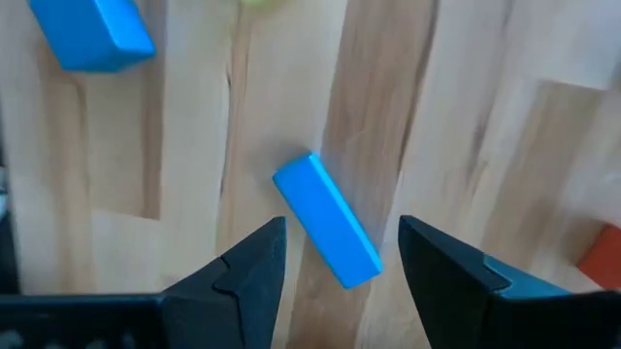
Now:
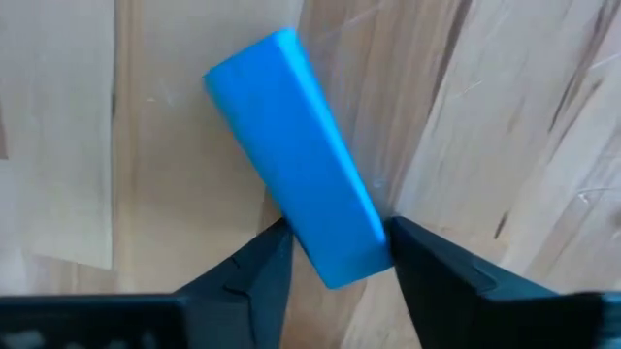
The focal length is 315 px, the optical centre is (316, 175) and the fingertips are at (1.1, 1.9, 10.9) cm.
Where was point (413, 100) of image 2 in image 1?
[387, 177]
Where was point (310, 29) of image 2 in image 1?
[327, 146]
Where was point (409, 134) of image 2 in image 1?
[387, 195]
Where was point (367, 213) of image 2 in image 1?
[364, 245]
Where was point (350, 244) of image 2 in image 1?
[357, 259]
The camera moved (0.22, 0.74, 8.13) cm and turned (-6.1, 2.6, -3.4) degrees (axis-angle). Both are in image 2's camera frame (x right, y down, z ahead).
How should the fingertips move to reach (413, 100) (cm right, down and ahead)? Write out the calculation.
Same point in image 1: (387, 177)
Lens distortion: small
Without the rotation = (387, 177) rotated by (6.1, -2.6, 3.4) degrees = (373, 147)
Disparity in y = 147 − 100 = 47 px
Pixels from centre = 147 − 175 = -28 px
Depth = (focal length × move down − pixels from centre × move ahead) / disparity = (315 × 0.74 − (-28) × 8.13) / 47 = (233.1 − (-227.64)) / 47 = 460.74 / 47 = 9.8 cm
Right of the camera = (x − centre x) × depth / focal length = (413 − 316) × 9.8 / 315 = 3.0 cm
Down from the camera = (y − centre y) × depth / focal length = (100 − 175) × 9.8 / 315 = -2.3 cm
Offset = (right, down, depth) − fingertips = (3.0, -2.3, 9.8) − (1.1, 1.9, 10.9) = (1.9, -4.2, -1.1) cm
Between the fingers? no
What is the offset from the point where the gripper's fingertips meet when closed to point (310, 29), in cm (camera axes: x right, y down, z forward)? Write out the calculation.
Same point in image 1: (327, 146)
Lens distortion: small
Without the rotation = (327, 146) rotated by (6.1, -2.6, 3.4) degrees = (315, 112)
Disparity in y = 112 − 29 = 83 px
Pixels from centre = 112 − 175 = -63 px
Depth = (focal length × move down − pixels from centre × move ahead) / disparity = (315 × 0.74 − (-63) × 8.13) / 83 = (233.1 − (-512.19)) / 83 = 745.29 / 83 = 9.0 cm
Right of the camera = (x − centre x) × depth / focal length = (310 − 316) × 9.0 / 315 = -0.2 cm
Down from the camera = (y − centre y) × depth / focal length = (29 − 175) × 9.0 / 315 = -4.2 cm
Offset = (right, down, depth) − fingertips = (-0.2, -4.2, 9.0) − (1.1, 1.9, 10.9) = (-1.3, -6.1, -1.9) cm
Between the fingers? no
